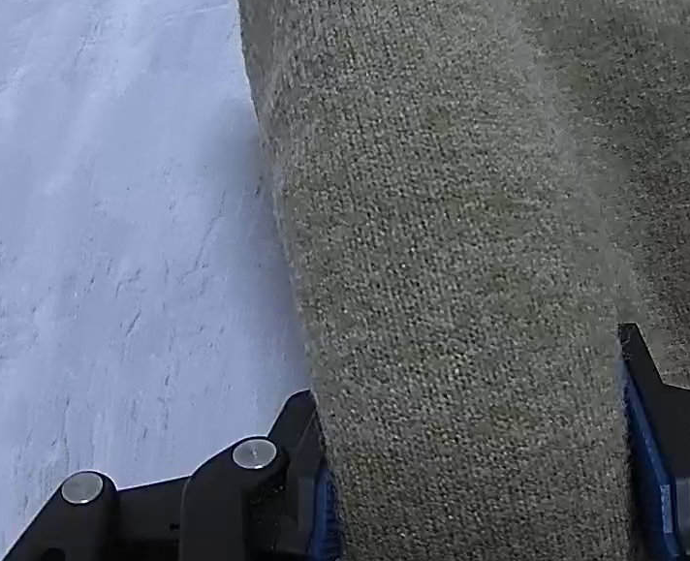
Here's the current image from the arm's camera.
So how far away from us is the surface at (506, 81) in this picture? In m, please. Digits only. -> 0.10
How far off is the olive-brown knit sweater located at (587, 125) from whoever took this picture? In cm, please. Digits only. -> 12
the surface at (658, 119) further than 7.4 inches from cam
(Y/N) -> N
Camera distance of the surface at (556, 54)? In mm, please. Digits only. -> 128
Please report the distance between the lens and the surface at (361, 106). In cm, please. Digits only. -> 9
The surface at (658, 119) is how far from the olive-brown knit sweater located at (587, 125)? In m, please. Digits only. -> 0.02
